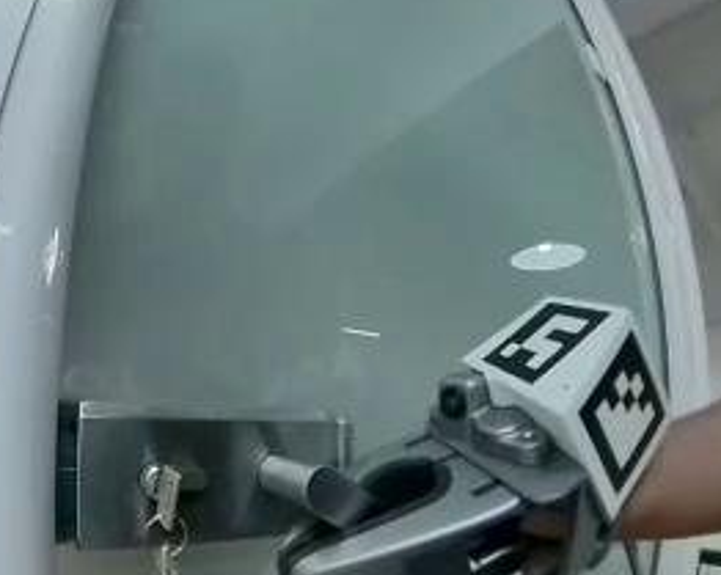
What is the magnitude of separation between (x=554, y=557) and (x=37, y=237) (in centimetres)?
25.6

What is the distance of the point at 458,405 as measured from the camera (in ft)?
0.694

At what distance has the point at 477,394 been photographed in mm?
205

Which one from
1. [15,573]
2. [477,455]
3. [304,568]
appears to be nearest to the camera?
[15,573]

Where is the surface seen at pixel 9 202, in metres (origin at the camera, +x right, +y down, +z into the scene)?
(-0.133, -0.041, 0.127)

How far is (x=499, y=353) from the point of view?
8.68 inches

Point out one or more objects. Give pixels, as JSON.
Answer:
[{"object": "steel lock plate", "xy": [210, 455]}, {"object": "key", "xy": [158, 496]}]

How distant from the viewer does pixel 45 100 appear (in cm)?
14.7

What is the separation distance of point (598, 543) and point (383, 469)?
0.352 ft

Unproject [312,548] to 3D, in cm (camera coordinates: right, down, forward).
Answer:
(-1.5, 11.0, 15.4)

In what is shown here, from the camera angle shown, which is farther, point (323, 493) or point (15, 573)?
point (323, 493)

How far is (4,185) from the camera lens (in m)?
0.127

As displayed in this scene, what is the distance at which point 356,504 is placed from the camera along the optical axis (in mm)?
174

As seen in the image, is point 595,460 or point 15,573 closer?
point 15,573

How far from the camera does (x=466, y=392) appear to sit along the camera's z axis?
206mm

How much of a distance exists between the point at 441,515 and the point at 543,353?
0.290ft

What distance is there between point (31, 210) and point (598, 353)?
0.776 ft

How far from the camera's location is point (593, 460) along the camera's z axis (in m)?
0.156
